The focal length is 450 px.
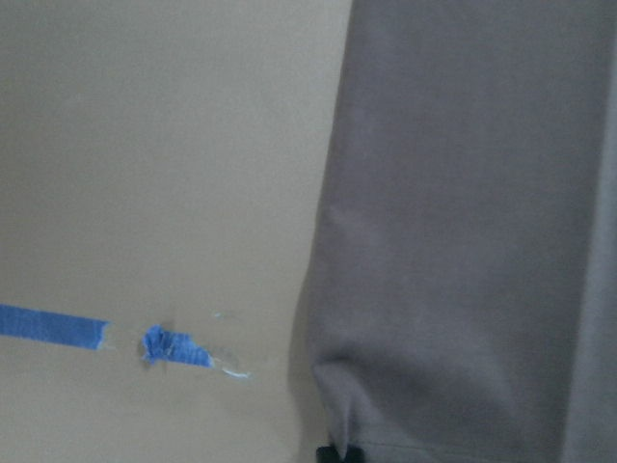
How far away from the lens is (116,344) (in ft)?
0.512

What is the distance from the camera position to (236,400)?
160 mm

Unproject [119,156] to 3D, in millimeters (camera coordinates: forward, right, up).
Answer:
(158, -67, 27)

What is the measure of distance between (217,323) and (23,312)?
0.216 ft

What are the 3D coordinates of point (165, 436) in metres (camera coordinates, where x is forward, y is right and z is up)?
(0.157, -0.050, -0.071)

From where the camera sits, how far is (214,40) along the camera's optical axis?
6.40 inches

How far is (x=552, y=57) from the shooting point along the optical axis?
0.176 m

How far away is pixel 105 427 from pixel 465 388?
0.130 meters

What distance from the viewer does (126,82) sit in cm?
15.9

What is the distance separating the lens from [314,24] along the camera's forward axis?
166 mm

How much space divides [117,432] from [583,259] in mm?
184

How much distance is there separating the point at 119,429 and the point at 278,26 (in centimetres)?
15.5

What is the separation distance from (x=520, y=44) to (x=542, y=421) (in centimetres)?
14.6

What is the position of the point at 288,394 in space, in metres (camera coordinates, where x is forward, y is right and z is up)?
(0.161, -0.007, -0.058)

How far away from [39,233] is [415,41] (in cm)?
15.4

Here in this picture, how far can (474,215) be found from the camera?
0.562 feet

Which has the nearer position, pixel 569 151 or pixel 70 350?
pixel 70 350

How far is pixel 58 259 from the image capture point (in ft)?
0.509

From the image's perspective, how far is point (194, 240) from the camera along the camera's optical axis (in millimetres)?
160
